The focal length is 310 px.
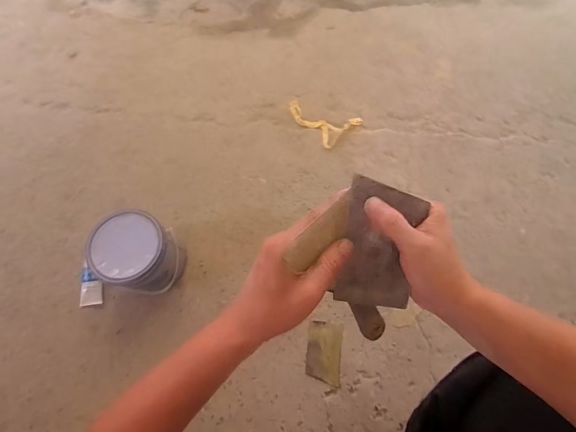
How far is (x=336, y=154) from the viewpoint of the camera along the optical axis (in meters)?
0.856

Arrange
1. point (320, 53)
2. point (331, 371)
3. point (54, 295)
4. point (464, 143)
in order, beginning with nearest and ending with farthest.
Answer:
point (331, 371), point (54, 295), point (464, 143), point (320, 53)

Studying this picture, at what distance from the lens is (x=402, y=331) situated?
710 mm

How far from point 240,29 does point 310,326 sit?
953mm

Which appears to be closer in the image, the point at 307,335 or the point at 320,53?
the point at 307,335

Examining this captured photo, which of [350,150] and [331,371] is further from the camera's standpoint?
[350,150]

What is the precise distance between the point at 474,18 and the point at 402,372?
105.8cm

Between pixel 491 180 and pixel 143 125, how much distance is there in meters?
0.974

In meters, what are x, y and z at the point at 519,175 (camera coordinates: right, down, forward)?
(0.604, -0.106, 0.814)

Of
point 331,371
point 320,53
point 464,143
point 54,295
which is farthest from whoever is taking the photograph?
point 320,53

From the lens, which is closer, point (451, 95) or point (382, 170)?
point (382, 170)

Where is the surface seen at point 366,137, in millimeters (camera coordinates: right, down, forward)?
(216, -217, 863)

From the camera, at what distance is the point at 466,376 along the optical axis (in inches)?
15.11

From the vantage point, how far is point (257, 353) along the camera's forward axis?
2.273 feet

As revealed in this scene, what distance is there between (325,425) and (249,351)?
1.654 ft

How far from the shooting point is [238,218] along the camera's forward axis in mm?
808

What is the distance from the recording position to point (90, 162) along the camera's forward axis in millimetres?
874

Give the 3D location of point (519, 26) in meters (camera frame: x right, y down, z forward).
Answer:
(0.722, -0.593, 0.974)

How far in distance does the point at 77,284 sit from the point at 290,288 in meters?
0.717

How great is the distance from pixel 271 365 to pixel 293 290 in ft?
1.608

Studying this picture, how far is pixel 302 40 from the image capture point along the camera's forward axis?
973 mm

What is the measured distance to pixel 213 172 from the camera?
2.737 feet

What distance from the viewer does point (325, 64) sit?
0.943 meters
